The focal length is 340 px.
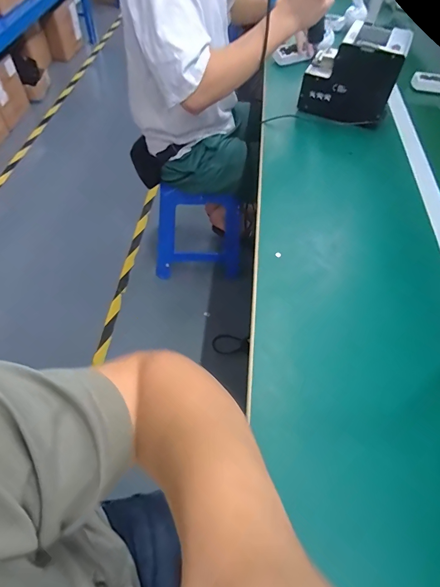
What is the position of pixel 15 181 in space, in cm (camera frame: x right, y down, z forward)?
(-103.1, -56.5, 169.6)

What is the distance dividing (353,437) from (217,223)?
0.92 meters

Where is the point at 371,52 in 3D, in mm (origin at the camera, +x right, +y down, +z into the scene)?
(286, -456, 636)

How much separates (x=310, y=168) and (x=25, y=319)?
5.120ft

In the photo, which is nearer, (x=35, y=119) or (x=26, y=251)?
(x=26, y=251)

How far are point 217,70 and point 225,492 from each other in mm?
748

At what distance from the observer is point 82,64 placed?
2.34 metres

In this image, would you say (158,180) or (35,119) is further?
(35,119)

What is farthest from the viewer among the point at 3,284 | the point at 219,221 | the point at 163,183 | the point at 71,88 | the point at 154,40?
the point at 71,88

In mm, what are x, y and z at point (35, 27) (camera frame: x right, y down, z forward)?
(-1148, -1649, 2091)

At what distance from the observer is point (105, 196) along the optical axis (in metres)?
1.92

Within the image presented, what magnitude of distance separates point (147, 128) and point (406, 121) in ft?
2.08

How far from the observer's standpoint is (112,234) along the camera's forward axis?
1.91 meters

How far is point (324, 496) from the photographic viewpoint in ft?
1.85

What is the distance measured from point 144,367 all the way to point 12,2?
7.974 feet

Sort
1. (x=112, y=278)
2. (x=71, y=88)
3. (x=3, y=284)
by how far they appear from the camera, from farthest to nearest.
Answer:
(x=71, y=88) > (x=112, y=278) > (x=3, y=284)

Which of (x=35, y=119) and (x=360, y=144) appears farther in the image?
(x=35, y=119)

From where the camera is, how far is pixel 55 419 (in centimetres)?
20.6

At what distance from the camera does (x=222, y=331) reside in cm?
126.7

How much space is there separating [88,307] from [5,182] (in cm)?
73.2

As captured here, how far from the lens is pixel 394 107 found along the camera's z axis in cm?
70.5

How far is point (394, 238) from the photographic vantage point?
664 mm

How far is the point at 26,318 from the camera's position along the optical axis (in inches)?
66.11
